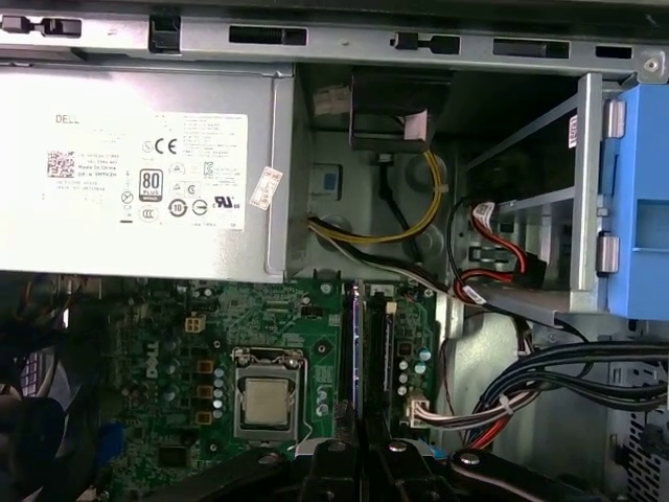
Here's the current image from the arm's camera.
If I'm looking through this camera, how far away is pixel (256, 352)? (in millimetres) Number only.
294
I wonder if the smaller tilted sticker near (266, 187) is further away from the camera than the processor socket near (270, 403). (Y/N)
N
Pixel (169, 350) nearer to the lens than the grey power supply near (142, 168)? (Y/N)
N
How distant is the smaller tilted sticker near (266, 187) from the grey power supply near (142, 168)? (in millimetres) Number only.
47
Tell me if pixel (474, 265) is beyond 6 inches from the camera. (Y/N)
Y
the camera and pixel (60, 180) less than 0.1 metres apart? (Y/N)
N
